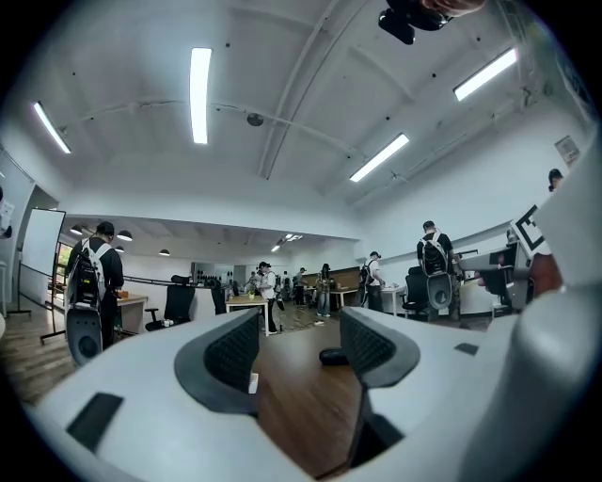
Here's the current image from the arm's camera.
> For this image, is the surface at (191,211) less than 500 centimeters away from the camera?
Yes.
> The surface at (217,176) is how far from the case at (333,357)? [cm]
340.3
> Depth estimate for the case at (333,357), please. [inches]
17.3
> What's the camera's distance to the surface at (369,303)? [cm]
294.3
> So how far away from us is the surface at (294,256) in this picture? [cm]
569.9
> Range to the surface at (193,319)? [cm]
177.5
